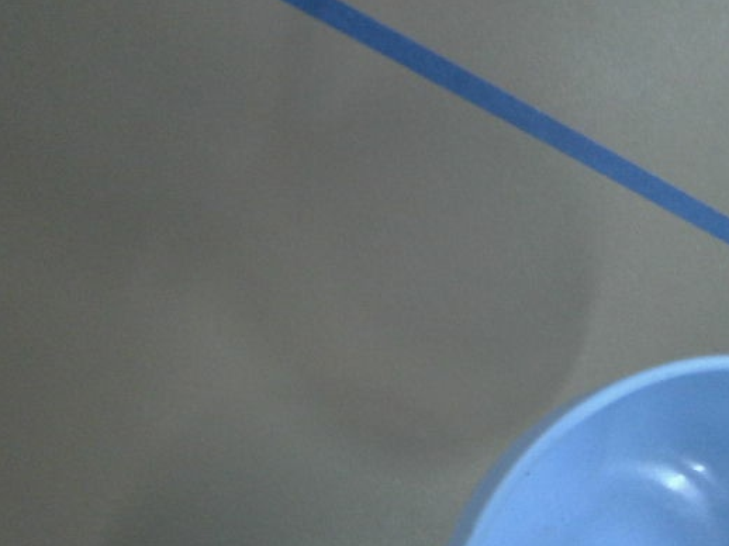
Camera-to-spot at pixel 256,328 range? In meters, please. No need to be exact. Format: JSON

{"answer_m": 0.23}

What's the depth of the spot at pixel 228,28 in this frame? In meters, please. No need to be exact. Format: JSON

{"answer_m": 0.23}

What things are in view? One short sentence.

A light blue bowl and a blue stripe are on a plain greyish-brown surface.

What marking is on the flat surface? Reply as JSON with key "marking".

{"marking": "straight blue stripe"}

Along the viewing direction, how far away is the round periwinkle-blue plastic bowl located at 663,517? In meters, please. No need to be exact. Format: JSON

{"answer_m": 0.19}

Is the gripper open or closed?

Can't tell, it's not in view.

